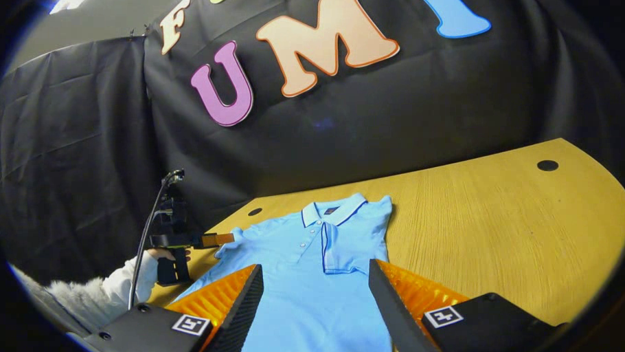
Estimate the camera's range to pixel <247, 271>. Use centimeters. 12.7 cm.
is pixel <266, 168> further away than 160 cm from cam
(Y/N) N.
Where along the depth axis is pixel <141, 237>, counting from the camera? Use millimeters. 684 mm.
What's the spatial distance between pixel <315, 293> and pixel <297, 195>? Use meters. 0.451 m.
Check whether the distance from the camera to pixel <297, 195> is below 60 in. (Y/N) Y.
